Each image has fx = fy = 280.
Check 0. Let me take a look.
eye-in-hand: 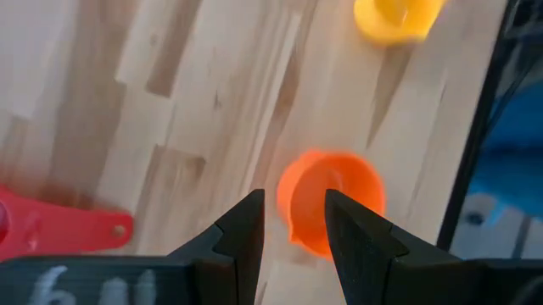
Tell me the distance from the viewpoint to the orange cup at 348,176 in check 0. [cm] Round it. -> About 26 cm.
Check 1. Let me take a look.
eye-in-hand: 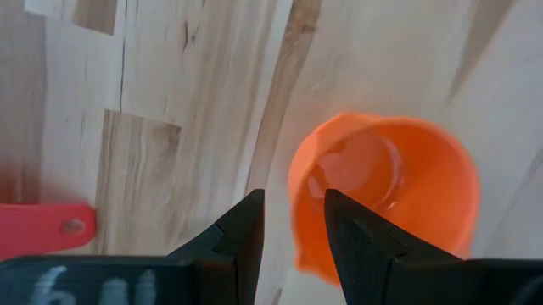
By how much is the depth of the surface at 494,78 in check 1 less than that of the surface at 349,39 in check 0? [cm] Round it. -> 11 cm.
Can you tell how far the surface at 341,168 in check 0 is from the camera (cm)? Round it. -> About 26 cm.
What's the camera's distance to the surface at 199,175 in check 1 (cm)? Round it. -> About 17 cm.
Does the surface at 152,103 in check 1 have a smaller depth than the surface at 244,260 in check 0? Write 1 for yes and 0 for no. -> 0
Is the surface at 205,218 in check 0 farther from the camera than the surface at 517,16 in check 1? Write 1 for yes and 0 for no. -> 1
